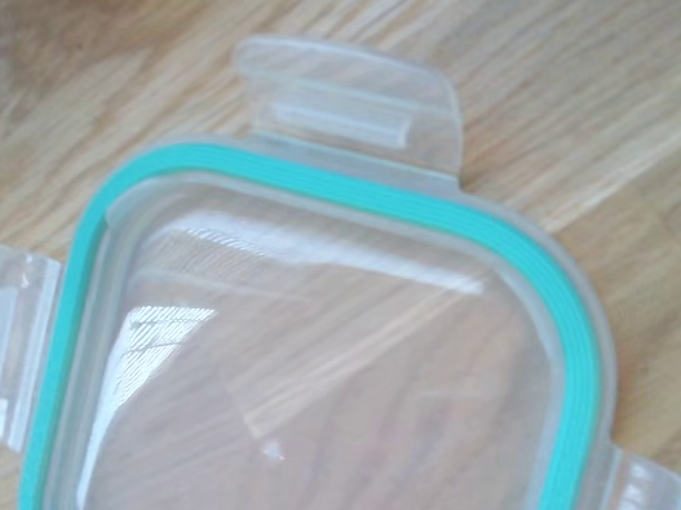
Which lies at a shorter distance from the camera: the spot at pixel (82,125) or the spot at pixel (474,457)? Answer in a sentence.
Pretty sure it's the spot at pixel (474,457).

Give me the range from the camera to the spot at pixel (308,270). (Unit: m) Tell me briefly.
Roughly 0.178 m from the viewpoint.

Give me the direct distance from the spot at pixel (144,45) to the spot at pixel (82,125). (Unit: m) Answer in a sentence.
It's about 0.026 m.

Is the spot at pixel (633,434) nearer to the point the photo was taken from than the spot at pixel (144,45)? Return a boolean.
True

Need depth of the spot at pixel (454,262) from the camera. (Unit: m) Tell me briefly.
Depth: 0.167 m.

